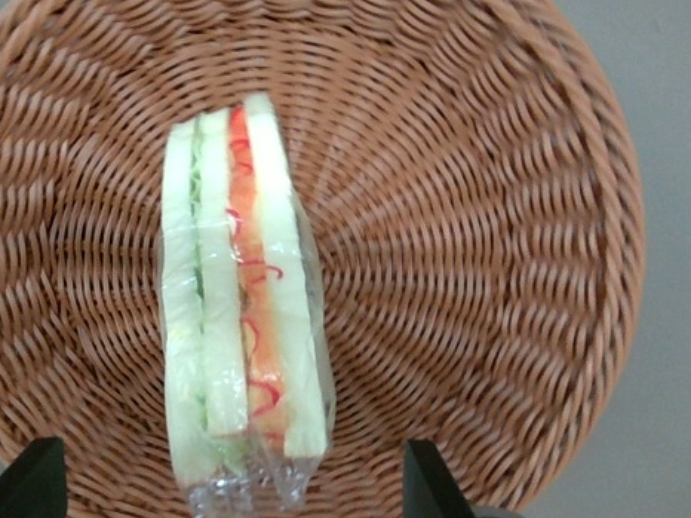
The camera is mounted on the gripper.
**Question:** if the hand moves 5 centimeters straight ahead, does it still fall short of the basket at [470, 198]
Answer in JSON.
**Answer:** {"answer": true}

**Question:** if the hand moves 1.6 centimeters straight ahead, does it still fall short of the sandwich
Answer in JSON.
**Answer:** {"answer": true}

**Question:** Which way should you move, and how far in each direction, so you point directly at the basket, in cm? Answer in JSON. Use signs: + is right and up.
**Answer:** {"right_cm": 10, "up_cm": 7}

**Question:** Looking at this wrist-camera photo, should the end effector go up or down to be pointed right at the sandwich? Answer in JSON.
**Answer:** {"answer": "up"}

